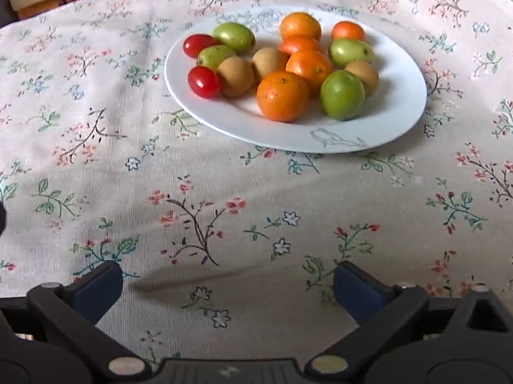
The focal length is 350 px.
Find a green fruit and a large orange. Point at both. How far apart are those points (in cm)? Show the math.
Green fruit: at (341, 93), depth ≈ 20.1 cm
Large orange: at (282, 93), depth ≈ 20.2 cm
Difference across the image ≈ 3.8 cm
Depth difference = 20.2 − 20.1 = 0.1 cm
Total distance = √(difference across the image² + depth difference²) = √(3.8² + 0.1²) = 3.8 cm
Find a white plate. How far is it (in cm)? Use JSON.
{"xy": [395, 107], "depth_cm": 21.8}
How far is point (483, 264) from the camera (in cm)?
14.9
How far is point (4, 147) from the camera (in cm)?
23.1
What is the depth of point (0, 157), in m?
0.225
